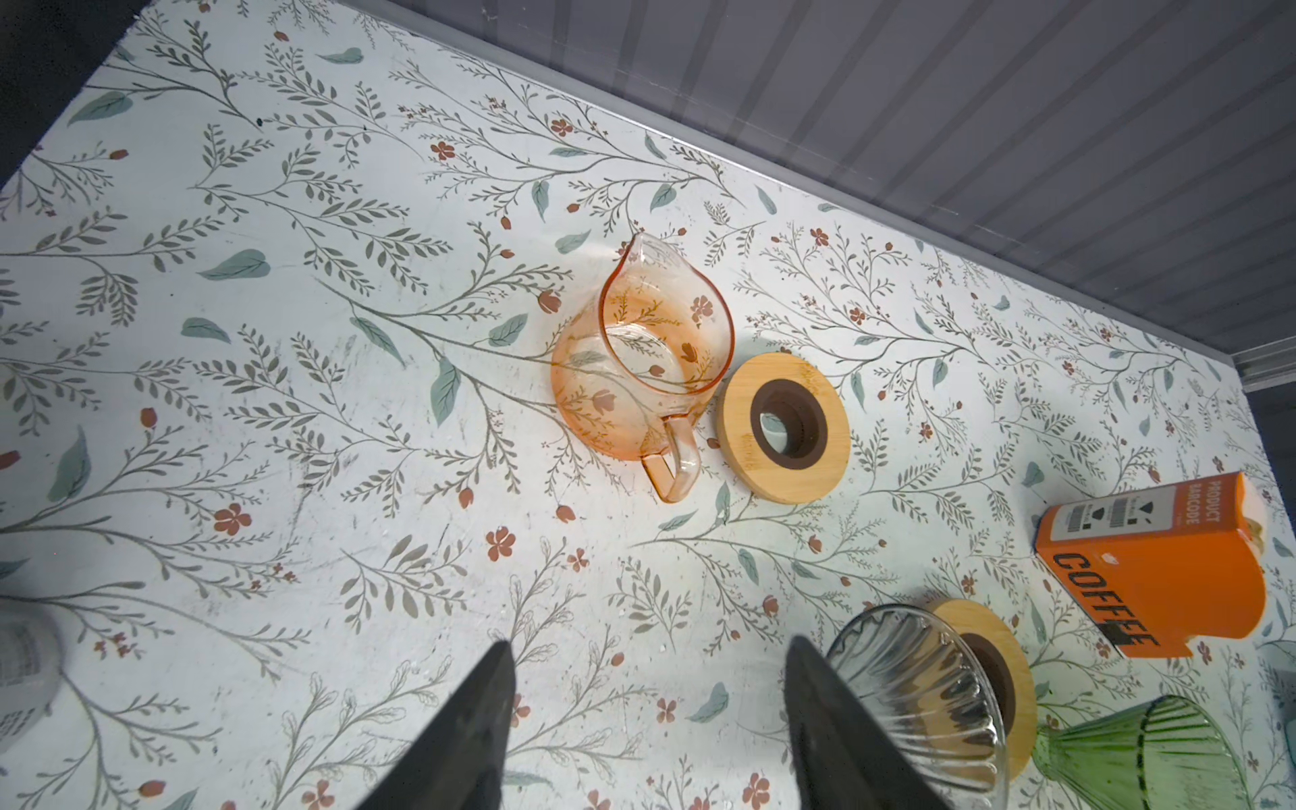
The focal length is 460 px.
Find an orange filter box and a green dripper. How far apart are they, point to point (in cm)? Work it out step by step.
Orange filter box: at (1154, 555), depth: about 31.6 cm
Green dripper: at (1141, 777), depth: about 24.8 cm
Offset in the image plane: about 12.5 cm
Depth offset = 31.6 - 24.8 = 6.8 cm
Straight-line distance = sqrt(offset in the image plane^2 + depth offset^2) = sqrt(12.5^2 + 6.8^2) = 14.2 cm
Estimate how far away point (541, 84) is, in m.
0.367
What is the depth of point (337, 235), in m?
0.282
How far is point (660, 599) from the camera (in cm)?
27.6
